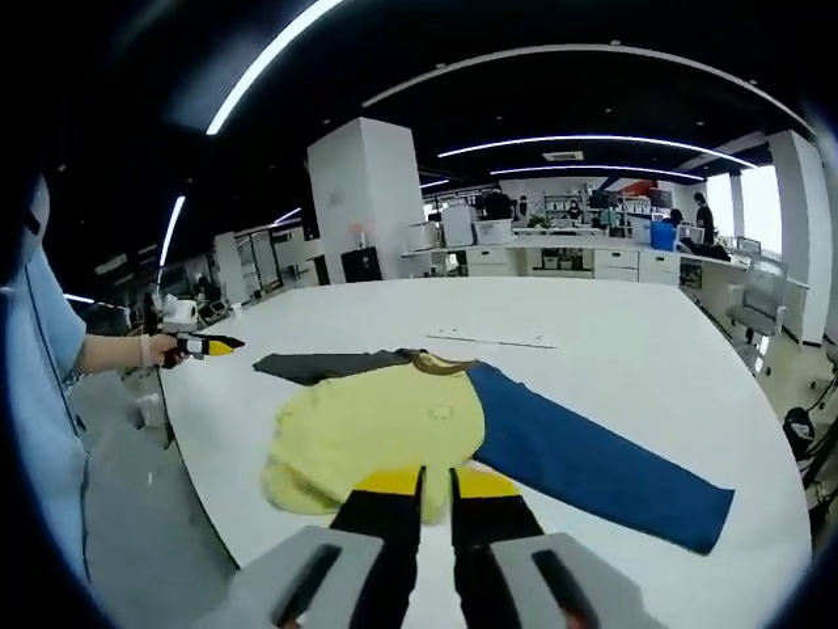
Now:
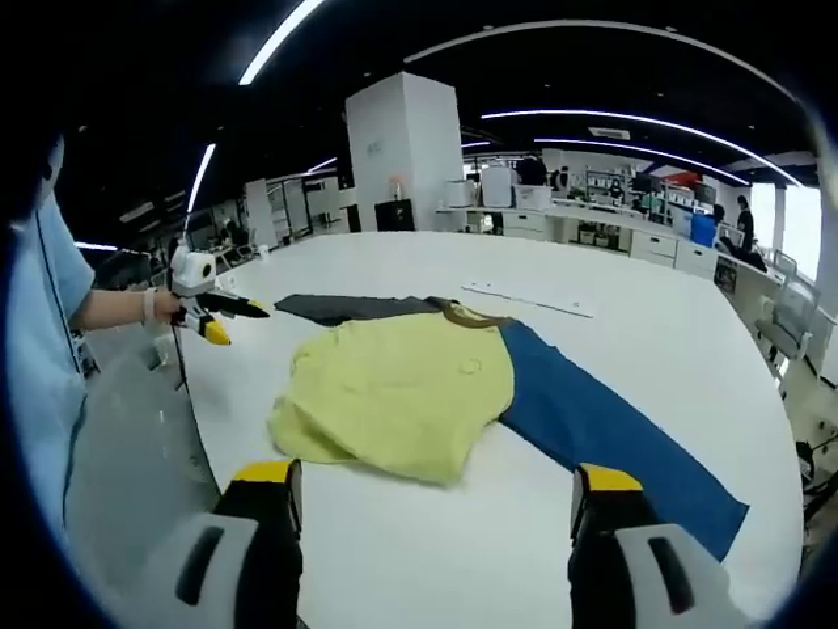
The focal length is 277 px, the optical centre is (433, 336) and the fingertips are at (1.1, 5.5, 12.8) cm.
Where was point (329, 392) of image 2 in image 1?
[314, 448]
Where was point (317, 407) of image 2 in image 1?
[305, 463]
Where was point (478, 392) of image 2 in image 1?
[451, 435]
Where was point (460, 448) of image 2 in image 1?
[439, 487]
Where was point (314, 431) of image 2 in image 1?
[306, 486]
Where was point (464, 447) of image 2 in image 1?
[443, 486]
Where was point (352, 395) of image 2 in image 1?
[335, 449]
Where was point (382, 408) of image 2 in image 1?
[366, 459]
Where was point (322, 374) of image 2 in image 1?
[307, 431]
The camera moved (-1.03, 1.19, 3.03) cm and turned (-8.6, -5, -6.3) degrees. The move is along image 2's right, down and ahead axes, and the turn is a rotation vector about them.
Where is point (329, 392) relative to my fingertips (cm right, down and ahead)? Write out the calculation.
In image 1: (314, 448)
Lens distortion: too large to triangulate
Depth ≈ 31.0 cm
Right of the camera ≈ -12.4 cm
Down from the camera ≈ 6.7 cm
From the fingertips = (right, down, depth) - fingertips = (-12.4, 6.7, 31.0) - (1.1, 5.5, 12.8) = (-13.5, 1.2, 18.2) cm
Is that point where the fingertips would close? no
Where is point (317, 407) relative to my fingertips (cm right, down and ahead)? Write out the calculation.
In image 1: (305, 463)
Lens distortion: too large to triangulate
Depth ≈ 28.6 cm
Right of the camera ≈ -13.1 cm
Down from the camera ≈ 8.1 cm
From the fingertips = (right, down, depth) - fingertips = (-13.1, 8.1, 28.6) - (1.1, 5.5, 12.8) = (-14.2, 2.6, 15.8) cm
Is that point where the fingertips would close? no
